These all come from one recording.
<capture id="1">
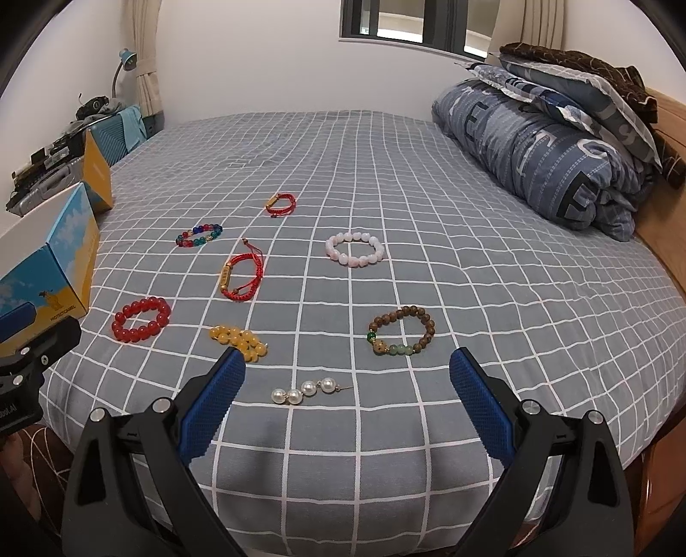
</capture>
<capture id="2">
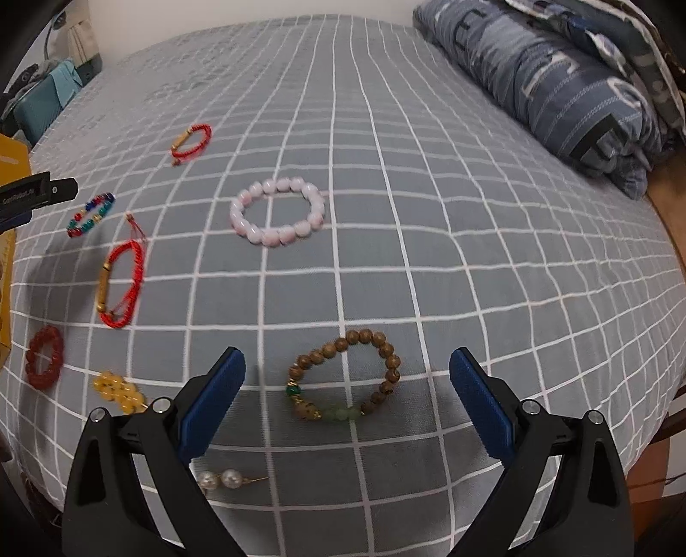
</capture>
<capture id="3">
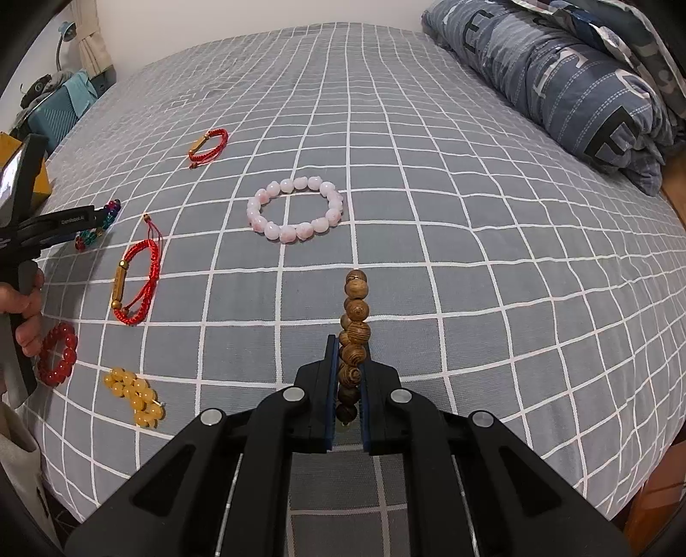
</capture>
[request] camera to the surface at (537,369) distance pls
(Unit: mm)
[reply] 137 millimetres
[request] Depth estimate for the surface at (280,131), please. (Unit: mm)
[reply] 273 millimetres
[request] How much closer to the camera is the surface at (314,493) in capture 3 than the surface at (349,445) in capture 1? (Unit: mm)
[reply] 55 millimetres
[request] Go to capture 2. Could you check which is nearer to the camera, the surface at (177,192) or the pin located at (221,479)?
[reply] The pin located at (221,479)
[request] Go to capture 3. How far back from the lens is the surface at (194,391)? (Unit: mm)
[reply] 124 millimetres
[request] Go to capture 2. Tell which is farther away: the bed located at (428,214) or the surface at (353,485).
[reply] The bed located at (428,214)
